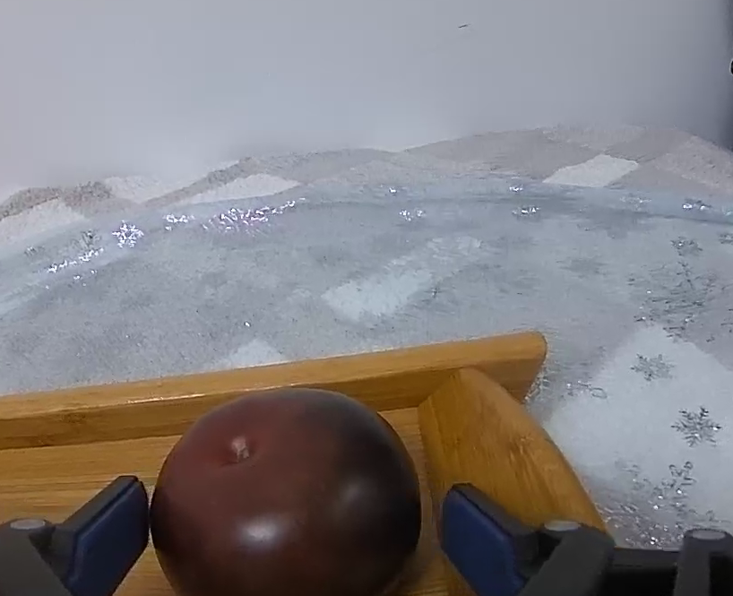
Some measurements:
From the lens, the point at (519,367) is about 207 millimeters away.
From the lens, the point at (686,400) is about 218 millimeters away.
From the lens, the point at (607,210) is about 344 millimeters away.
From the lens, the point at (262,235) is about 352 millimeters away.
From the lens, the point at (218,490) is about 142 millimeters away.
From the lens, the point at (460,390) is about 199 millimeters away.
